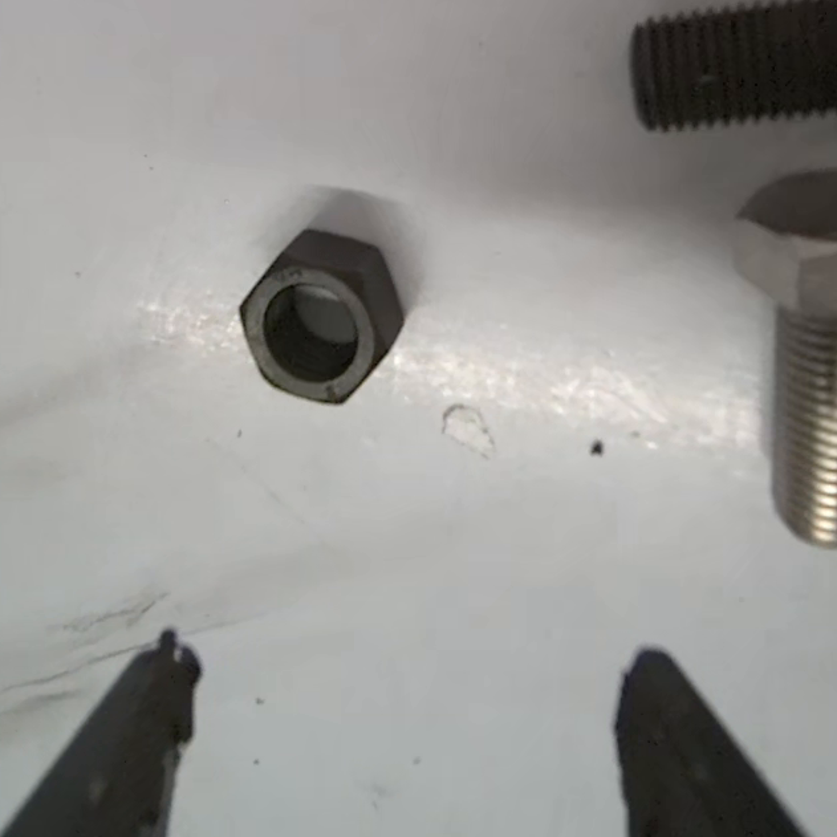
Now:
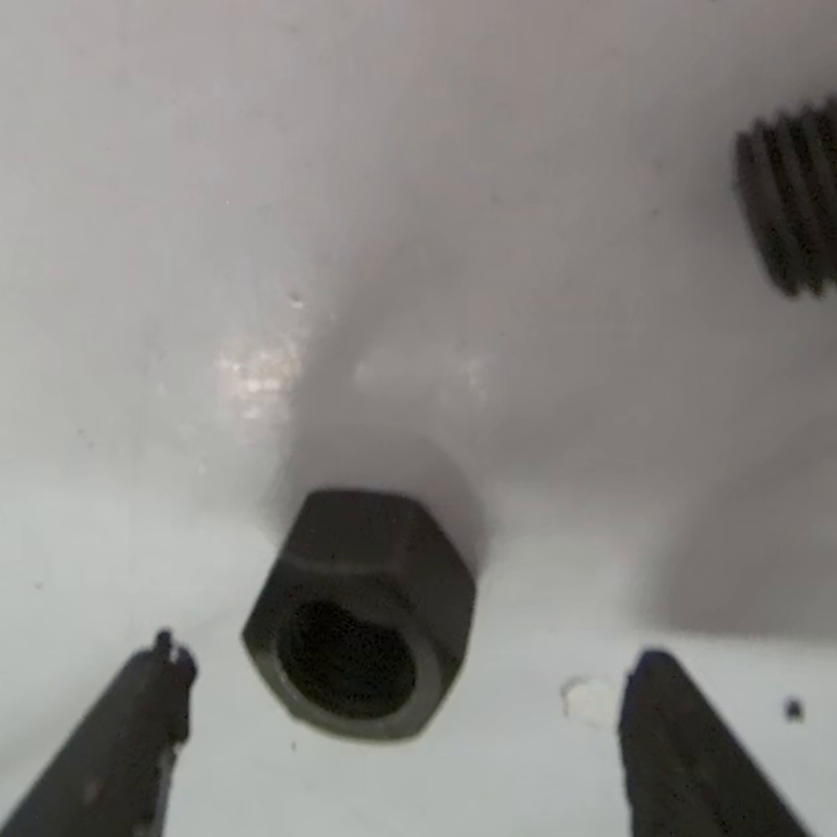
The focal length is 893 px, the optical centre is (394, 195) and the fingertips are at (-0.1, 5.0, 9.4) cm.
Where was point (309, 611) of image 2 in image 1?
[291, 293]
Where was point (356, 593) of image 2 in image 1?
[328, 284]
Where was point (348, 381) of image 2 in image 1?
[348, 153]
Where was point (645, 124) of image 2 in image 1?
[583, 12]
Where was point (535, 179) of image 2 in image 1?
[507, 36]
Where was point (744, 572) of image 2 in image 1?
[584, 336]
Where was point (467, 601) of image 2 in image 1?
[397, 326]
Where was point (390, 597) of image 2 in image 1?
[352, 292]
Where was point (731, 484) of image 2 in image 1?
[588, 274]
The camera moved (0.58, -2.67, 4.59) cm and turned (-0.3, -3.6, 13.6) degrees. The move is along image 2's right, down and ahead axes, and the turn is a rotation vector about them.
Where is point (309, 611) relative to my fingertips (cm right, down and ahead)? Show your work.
Same point in image 1: (291, 293)
Lens distortion: small
Corrected for the turn = (291, 293) rotated by (0.3, 3.6, -13.6) degrees = (372, 303)
Parallax in y = 303 - 611 = -308 px
Pixels from centre = 303 - 195 = 108 px
Depth = (focal length × move down - pixels from centre × move ahead) / parallax = (893 × (-2.67) - 108 × 4.59) / (-308) = (-2384.31 - 495.72) / (-308) = -2880.03 / (-308) = 9.4 cm
Right of the camera ≈ -0.9 cm
Down from the camera ≈ 4.1 cm
Offset = (right, down, depth) - fingertips = (-0.9, 4.1, 9.4) - (-0.1, 5.0, 9.4) = (-0.8, -0.9, 0.0) cm
Would closing now pinch that exact spot? yes
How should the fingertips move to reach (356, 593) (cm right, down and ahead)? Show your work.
Same point in image 1: (328, 284)
Lens distortion: small
Corrected for the turn = (328, 284) rotated by (0.3, 3.6, -13.6) degrees = (406, 286)
Parallax in y = 286 - 593 = -307 px
Pixels from centre = 286 - 195 = 91 px
Depth = (focal length × move down - pixels from centre × move ahead) / parallax = (893 × (-2.67) - 91 × 4.59) / (-307) = (-2384.31 - 417.69) / (-307) = -2802 / (-307) = 9.1 cm
Right of the camera ≈ -0.4 cm
Down from the camera ≈ 3.8 cm
Offset = (right, down, depth) - fingertips = (-0.4, 3.8, 9.1) - (-0.1, 5.0, 9.4) = (-0.3, -1.2, -0.3) cm
Would closing now pinch that exact spot? maybe
